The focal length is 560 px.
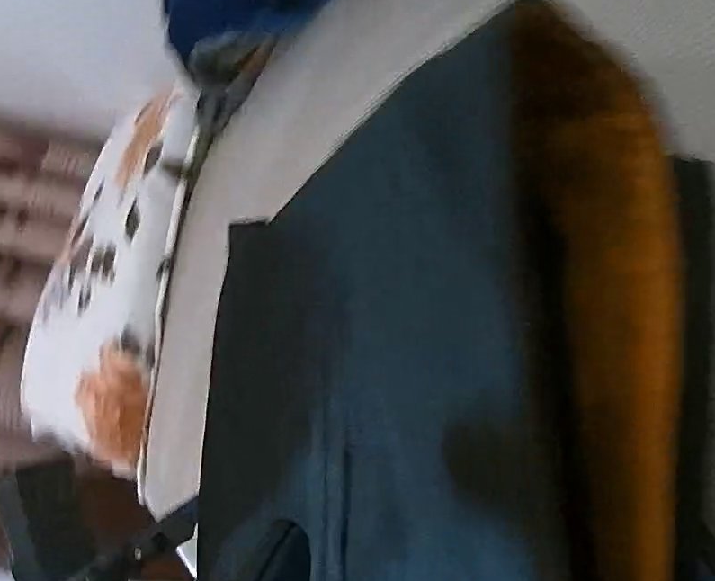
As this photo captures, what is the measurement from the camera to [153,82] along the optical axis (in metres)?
0.93

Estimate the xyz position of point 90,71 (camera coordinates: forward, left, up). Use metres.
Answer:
(0.900, 0.516, 0.418)

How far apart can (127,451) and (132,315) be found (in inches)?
7.51

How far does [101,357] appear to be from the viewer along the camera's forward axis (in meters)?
0.75

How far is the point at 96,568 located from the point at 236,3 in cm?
50.7

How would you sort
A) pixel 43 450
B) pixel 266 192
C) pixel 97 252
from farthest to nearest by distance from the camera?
pixel 43 450
pixel 97 252
pixel 266 192

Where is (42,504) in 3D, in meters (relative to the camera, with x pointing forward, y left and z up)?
(0.323, 0.229, -0.132)

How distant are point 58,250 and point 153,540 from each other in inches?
39.14

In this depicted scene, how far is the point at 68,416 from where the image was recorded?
31.24 inches

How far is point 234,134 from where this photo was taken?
0.66m

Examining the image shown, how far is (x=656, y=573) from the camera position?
81mm

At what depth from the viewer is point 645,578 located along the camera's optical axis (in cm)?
8.2

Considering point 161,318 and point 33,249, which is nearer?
point 161,318

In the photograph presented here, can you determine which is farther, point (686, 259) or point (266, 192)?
point (266, 192)

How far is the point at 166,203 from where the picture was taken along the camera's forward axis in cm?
76.4

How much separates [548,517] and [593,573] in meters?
0.01

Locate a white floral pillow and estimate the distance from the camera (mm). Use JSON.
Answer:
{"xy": [110, 310], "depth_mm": 761}

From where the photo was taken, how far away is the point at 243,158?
0.56m
